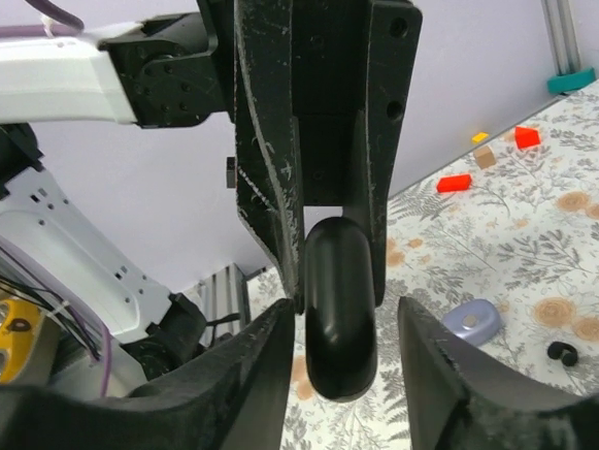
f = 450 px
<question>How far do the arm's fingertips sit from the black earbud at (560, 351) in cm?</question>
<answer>33.0</answer>
